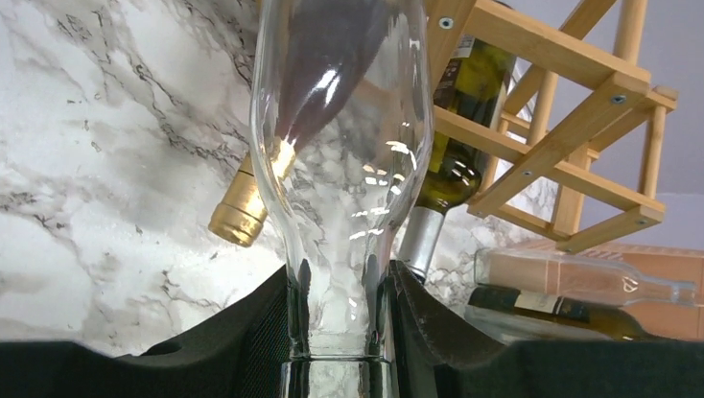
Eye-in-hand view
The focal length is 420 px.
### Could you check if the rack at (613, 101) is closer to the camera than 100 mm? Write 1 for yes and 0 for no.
0

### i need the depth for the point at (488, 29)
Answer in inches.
Roughly 8.9 in from the viewpoint.

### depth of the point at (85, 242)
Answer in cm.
I'd say 23.6 cm.

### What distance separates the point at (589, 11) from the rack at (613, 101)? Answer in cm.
Roughly 12.8 cm in a straight line.

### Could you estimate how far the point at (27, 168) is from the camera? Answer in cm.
Estimated at 21.6 cm.

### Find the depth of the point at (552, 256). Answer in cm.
Roughly 59.3 cm from the viewpoint.

